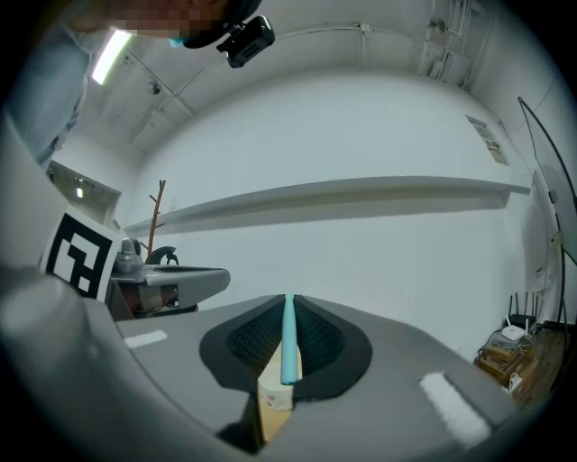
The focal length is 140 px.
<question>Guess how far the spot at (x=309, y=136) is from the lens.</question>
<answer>Approximately 70.8 centimetres.</answer>
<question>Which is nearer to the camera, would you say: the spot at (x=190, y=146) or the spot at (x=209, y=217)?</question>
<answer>The spot at (x=209, y=217).</answer>
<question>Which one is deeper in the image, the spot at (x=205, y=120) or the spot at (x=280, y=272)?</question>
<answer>The spot at (x=205, y=120).</answer>
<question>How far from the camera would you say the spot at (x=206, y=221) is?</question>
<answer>Approximately 96.2 centimetres.</answer>
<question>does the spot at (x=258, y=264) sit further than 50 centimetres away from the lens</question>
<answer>Yes.</answer>
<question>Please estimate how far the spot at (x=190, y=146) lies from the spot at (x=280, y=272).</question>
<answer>Approximately 153.0 centimetres.</answer>
